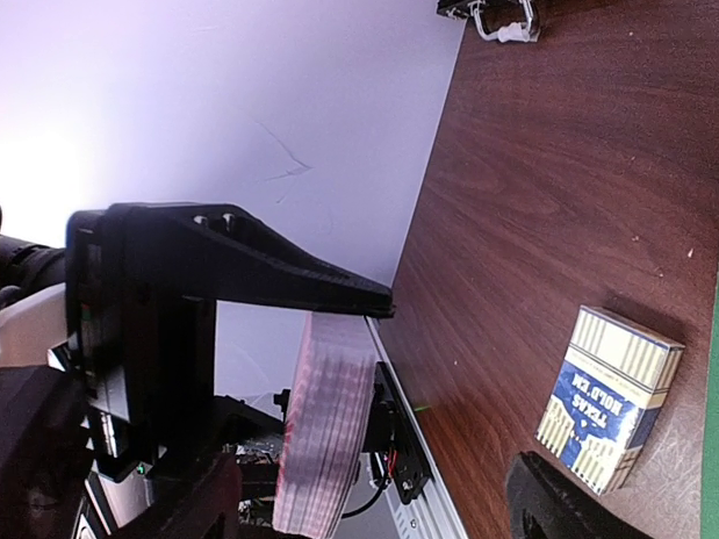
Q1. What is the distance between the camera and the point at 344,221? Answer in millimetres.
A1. ~554 mm

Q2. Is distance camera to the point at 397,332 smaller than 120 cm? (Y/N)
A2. Y

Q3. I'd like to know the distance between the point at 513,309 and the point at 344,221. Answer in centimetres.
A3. ~31.2 cm

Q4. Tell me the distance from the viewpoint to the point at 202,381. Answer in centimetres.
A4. ~16.0 cm

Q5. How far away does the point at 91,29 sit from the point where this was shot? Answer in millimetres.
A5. ~369 mm

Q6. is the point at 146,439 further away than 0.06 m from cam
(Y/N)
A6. Y

